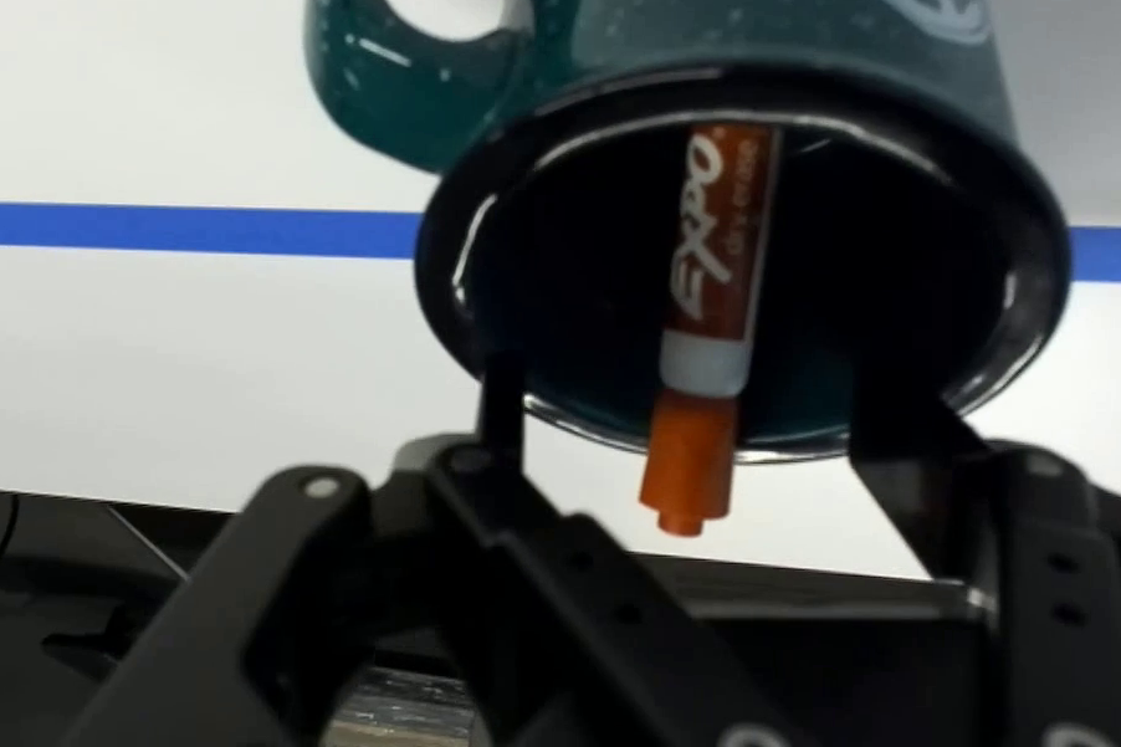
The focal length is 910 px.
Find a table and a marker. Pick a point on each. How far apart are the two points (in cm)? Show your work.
Table: at (30, 114), depth ≈ 28.0 cm
Marker: at (713, 300), depth ≈ 16.1 cm
Difference across the image ≈ 19.3 cm
Depth difference = 28.0 - 16.1 = 11.9 cm
Straight-line distance = √(difference across the image² + depth difference²) = √(19.3² + 11.9²) = 22.7 cm
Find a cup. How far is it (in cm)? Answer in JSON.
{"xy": [751, 1], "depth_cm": 11.8}
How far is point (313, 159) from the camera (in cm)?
27.4
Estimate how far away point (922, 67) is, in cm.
11.5
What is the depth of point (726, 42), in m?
0.114
